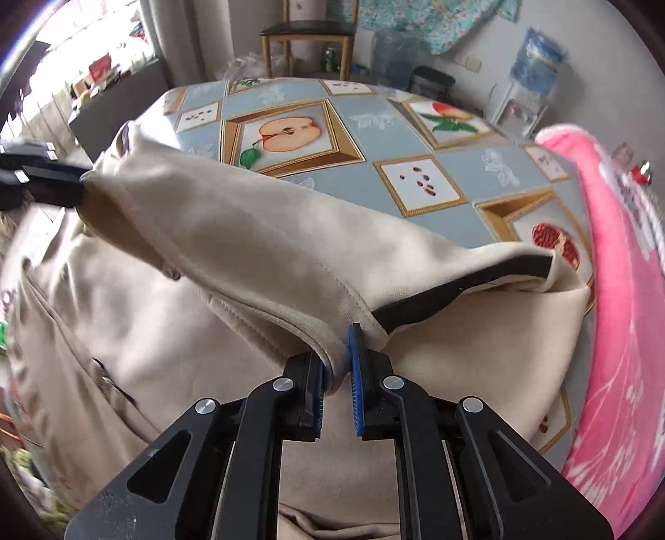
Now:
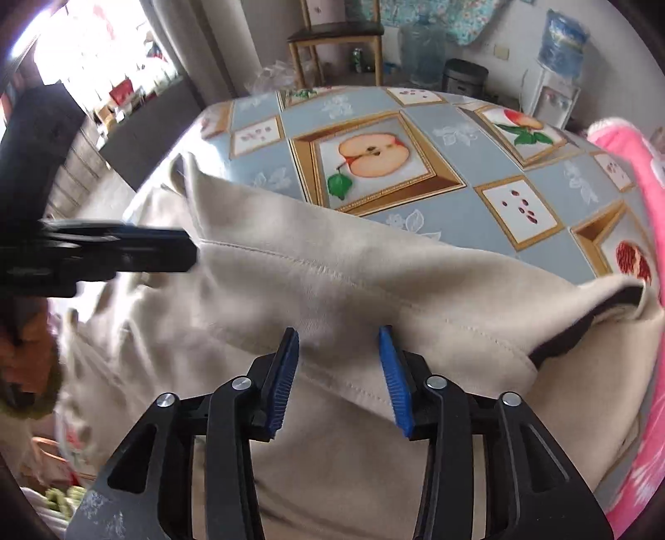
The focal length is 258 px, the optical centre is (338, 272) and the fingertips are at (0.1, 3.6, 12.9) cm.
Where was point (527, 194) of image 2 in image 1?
[430, 171]
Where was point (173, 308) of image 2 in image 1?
[100, 250]
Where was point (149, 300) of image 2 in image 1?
[83, 245]
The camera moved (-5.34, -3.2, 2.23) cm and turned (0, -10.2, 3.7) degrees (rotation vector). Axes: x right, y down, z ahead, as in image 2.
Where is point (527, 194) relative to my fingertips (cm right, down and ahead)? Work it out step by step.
Same point in image 1: (430, 171)
Lens distortion: too large to triangulate
Depth ~ 18.3 cm
Right of the camera ~ 17.5 cm
Down from the camera ~ -7.3 cm
From the fingertips = (right, down, depth) - fingertips = (17.5, -7.3, 18.3) - (0.1, 3.6, 12.9) = (17.4, -10.9, 5.4) cm
Between the fingers? no
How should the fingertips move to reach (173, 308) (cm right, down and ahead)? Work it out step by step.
Same point in image 1: (100, 250)
Lens distortion: too large to triangulate
Depth ~ 15.8 cm
Right of the camera ~ -12.0 cm
Down from the camera ~ 2.6 cm
From the fingertips = (right, down, depth) - fingertips = (-12.0, 2.6, 15.8) - (0.1, 3.6, 12.9) = (-12.1, -1.0, 2.9) cm
Between the fingers? no
